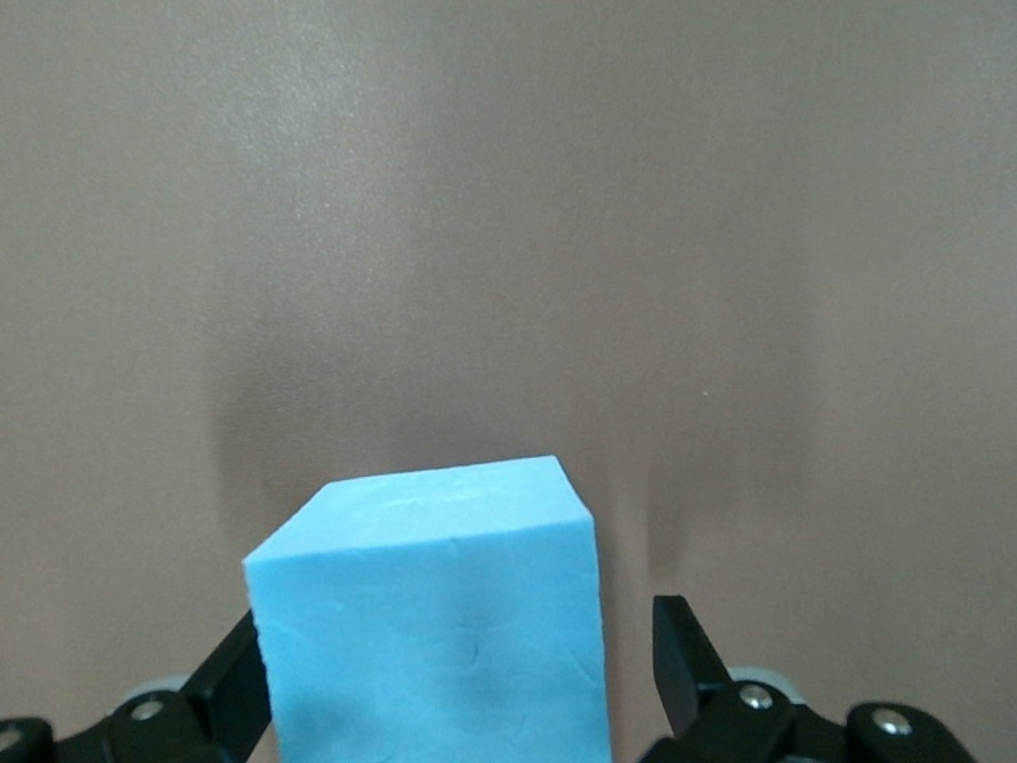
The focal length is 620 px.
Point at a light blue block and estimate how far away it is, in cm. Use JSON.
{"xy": [425, 603], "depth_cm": 10.5}
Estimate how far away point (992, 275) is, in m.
0.168
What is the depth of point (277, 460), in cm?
16.4
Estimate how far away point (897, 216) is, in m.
0.165
